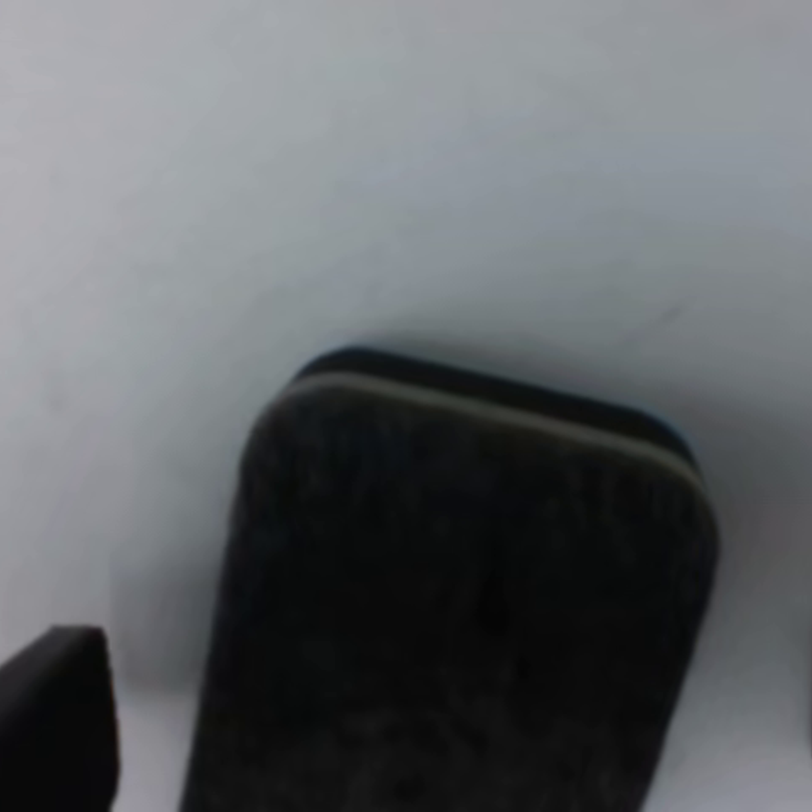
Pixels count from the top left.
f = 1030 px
how far up or down should you move the gripper, in its own frame, to line up on the black eraser block at pixel (460, 591) (mm)? A rough figure will do.
Answer: About 12 mm up.
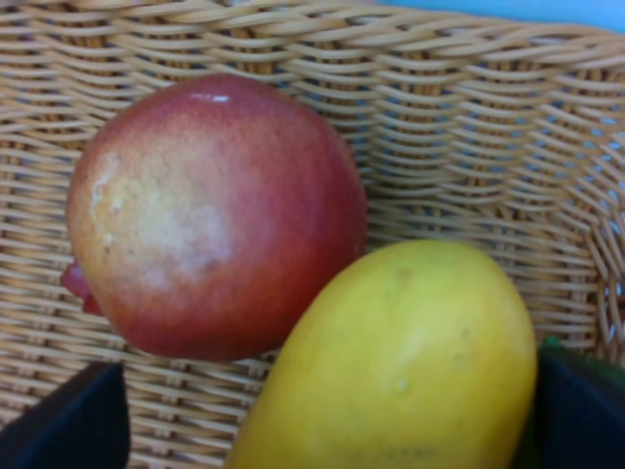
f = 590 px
how far up or down should you move the gripper, in its own frame, to line up on the red pomegranate at pixel (210, 215) (mm)? A rough figure will do.
Answer: About 27 mm up.
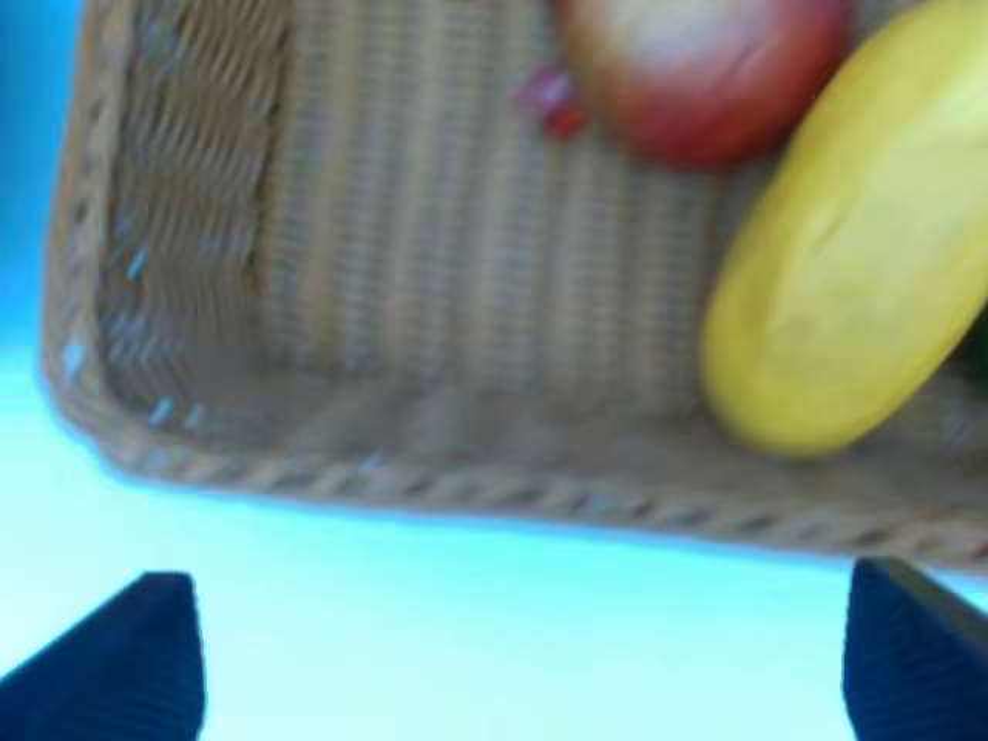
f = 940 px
how far up or down should you move the gripper, in its own frame, to line up on the mango (mm)? A rough figure will do.
Answer: About 12 mm up.
